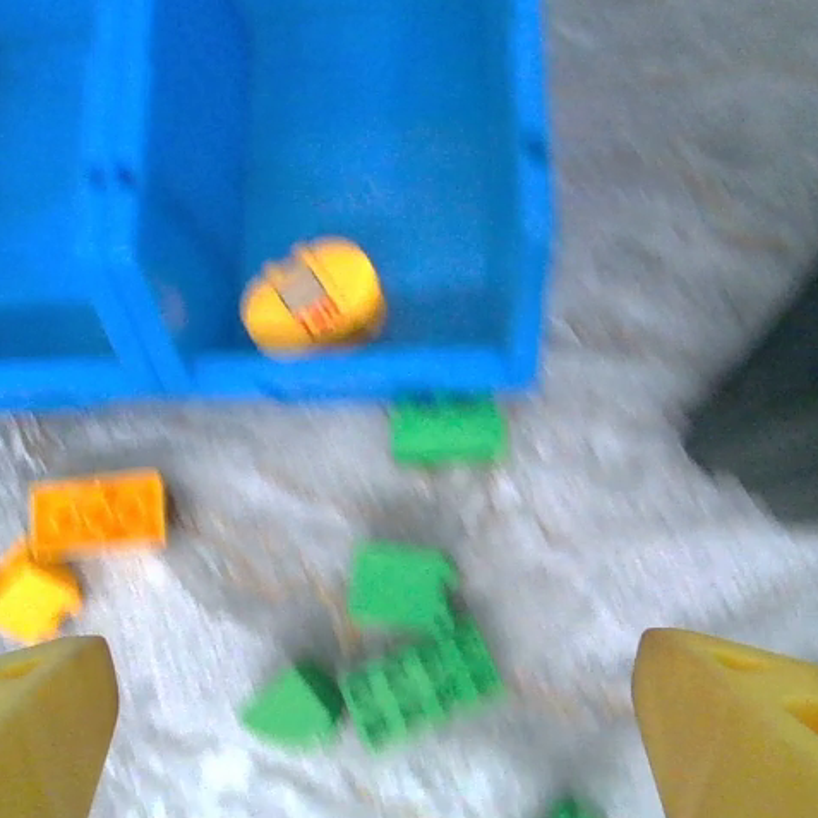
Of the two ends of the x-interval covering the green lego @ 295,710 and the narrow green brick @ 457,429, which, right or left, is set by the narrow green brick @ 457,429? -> right
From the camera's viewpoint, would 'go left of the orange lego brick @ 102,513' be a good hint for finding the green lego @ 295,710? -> no
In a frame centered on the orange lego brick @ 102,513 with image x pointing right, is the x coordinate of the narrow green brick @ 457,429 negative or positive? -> positive
